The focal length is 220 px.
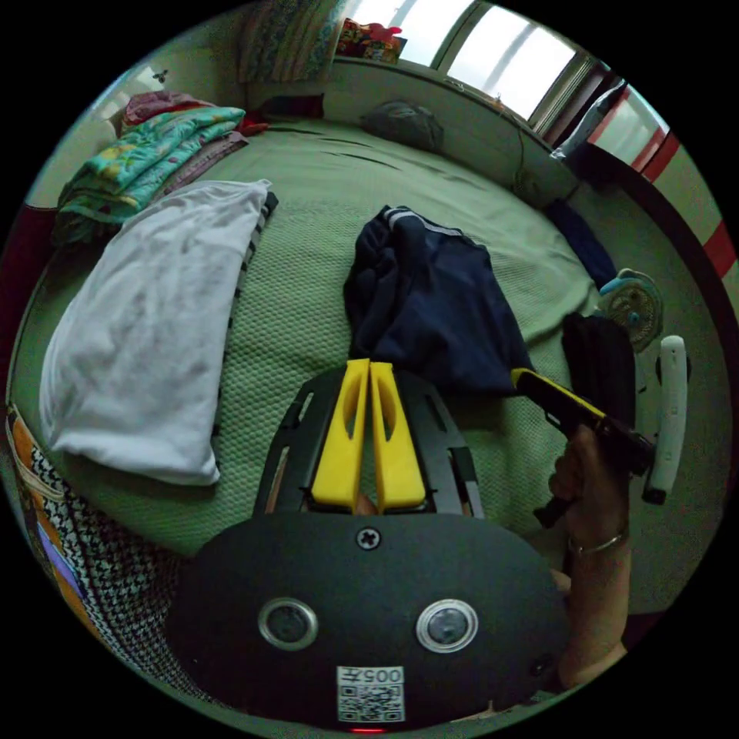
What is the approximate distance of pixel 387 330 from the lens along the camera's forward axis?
179 mm

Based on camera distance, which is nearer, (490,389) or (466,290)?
(490,389)

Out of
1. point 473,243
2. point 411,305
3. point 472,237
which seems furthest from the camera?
point 472,237

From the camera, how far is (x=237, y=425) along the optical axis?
0.159 metres

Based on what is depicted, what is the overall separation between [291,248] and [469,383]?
24.3cm

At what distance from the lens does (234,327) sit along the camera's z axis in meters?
0.174

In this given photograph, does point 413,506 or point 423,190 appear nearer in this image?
point 413,506

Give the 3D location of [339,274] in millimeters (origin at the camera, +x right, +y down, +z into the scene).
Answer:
(-37, -112, 224)

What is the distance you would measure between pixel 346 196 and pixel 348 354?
0.294 m

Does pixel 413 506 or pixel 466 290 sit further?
pixel 466 290

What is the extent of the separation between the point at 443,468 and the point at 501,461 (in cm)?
19.0

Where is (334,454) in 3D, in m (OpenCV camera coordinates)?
(-0.014, 0.029, 0.074)

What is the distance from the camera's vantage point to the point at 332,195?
28.1 centimetres

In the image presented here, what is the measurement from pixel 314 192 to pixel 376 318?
28.8 cm

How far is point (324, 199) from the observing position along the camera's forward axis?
271 mm

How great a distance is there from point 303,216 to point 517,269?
1.317ft

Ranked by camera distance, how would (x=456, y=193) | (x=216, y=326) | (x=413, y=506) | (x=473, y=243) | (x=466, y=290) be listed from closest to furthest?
(x=413, y=506) < (x=216, y=326) < (x=466, y=290) < (x=473, y=243) < (x=456, y=193)

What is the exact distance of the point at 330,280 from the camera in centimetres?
21.7

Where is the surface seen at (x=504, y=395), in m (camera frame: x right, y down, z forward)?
(0.135, 0.021, 0.198)

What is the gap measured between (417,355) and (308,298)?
12.1cm

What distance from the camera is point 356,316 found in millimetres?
202

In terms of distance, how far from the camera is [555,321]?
306mm

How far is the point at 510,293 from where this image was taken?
318mm
